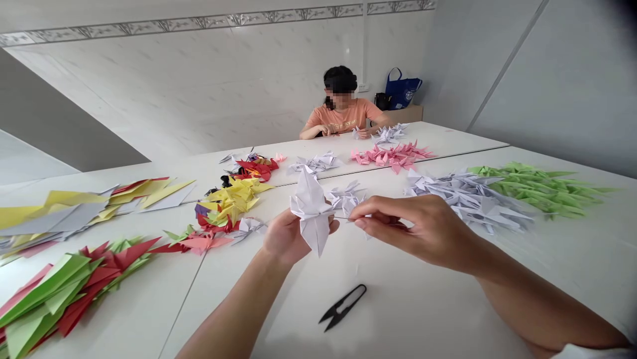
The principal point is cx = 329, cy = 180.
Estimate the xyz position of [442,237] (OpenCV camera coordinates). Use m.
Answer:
(0.089, 0.060, 0.124)

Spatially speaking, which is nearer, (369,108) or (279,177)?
(279,177)

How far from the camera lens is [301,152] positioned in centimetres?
91.9

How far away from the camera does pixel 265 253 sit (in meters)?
0.204

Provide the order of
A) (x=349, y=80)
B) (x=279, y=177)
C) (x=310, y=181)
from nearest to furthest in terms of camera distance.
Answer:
1. (x=310, y=181)
2. (x=279, y=177)
3. (x=349, y=80)

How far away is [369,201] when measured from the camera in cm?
14.4

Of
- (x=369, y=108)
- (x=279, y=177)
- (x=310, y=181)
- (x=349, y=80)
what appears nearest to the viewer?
(x=310, y=181)

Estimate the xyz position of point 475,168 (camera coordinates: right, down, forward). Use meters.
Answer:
(0.531, -0.057, 0.570)

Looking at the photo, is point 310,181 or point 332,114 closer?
point 310,181

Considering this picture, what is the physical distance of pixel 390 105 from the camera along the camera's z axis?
1828mm

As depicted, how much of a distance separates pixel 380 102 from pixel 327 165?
1.734m

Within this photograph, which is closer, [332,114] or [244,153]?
[244,153]

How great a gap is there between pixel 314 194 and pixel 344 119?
1148mm

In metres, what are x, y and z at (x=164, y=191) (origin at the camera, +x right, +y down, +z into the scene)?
(-0.728, 0.069, 0.697)

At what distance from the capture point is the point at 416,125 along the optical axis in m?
0.971

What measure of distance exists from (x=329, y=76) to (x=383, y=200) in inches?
42.56

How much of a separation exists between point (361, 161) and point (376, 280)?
0.514m

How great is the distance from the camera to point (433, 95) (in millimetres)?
1751

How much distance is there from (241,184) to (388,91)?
204.5 cm

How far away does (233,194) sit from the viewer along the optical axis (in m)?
0.545

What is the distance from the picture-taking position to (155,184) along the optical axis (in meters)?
0.749

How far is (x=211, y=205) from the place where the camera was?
1.770 ft

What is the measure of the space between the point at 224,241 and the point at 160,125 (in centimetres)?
204.1
